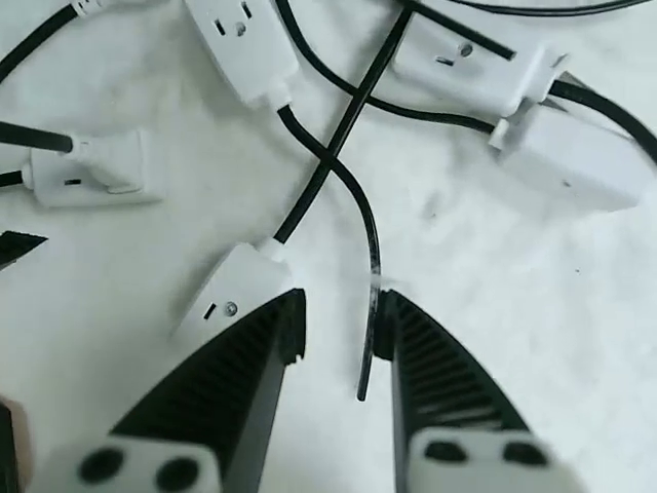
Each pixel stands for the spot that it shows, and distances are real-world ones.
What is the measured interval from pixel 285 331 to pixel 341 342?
0.246 feet

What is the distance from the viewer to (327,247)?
19.3cm

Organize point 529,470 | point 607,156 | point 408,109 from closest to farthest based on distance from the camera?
point 529,470, point 607,156, point 408,109

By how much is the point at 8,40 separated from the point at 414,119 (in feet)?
0.582

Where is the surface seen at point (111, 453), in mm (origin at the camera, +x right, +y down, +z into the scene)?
(-35, 32, 72)

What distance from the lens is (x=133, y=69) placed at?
195 millimetres

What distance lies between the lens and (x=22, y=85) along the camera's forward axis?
19.8cm

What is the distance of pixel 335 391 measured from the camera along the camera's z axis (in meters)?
0.194

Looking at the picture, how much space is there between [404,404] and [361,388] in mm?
104

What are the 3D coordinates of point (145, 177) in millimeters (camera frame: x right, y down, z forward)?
(-80, -29, 193)

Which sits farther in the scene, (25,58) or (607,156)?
(25,58)

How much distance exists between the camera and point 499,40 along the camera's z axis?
167mm

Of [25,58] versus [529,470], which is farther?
[25,58]

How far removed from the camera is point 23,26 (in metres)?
0.197

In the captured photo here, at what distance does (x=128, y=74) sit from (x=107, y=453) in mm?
170

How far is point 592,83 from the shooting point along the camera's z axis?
0.608 feet

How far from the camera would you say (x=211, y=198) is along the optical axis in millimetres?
195
